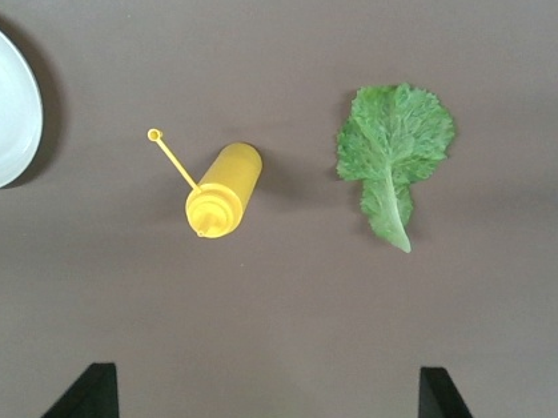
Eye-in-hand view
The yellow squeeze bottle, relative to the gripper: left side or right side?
left
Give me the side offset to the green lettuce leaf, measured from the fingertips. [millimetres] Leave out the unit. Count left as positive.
-101
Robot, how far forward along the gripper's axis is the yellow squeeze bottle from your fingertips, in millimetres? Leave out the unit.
253
